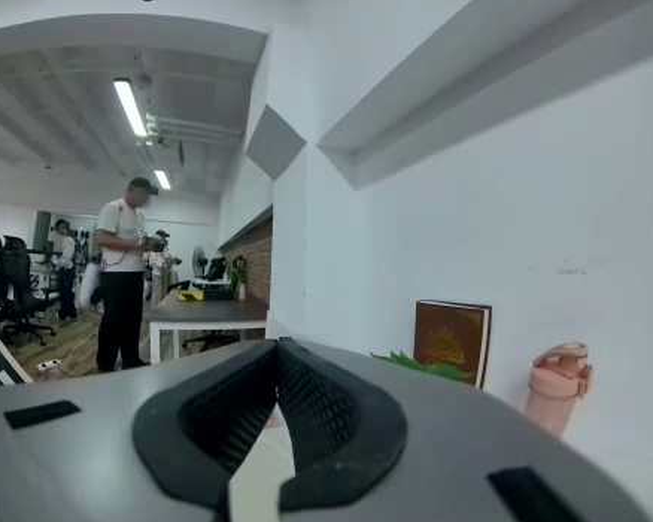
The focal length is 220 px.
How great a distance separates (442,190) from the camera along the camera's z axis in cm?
50.5

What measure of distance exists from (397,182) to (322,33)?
690 millimetres

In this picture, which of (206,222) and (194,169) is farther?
(206,222)

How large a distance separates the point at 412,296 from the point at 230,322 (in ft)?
3.234

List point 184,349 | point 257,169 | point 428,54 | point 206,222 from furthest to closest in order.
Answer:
point 206,222, point 184,349, point 257,169, point 428,54

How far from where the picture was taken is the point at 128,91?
139.2cm

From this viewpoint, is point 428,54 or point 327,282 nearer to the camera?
point 428,54

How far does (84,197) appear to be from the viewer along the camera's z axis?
12.007 ft

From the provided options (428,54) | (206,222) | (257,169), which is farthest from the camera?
(206,222)

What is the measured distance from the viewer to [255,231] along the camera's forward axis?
2.201 meters

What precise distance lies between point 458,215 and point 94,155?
642.5 cm

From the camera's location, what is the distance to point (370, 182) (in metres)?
0.722

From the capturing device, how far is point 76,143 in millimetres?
2478

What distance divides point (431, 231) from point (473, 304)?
0.635ft

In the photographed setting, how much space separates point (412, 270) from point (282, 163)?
0.663 meters

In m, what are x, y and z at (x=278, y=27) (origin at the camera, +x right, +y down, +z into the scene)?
(-0.160, -1.013, 0.665)

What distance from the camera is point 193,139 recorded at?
2484 millimetres

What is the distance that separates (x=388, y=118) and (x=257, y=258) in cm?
175.7

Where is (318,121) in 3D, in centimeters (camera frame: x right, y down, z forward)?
(-1.3, -47.4, 68.7)

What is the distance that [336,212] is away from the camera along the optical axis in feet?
2.447

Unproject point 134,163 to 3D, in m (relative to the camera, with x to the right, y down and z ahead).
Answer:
(-4.439, -2.227, 3.767)

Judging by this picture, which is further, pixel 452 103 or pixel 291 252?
pixel 291 252

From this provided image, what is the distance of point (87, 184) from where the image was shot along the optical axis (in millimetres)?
3641
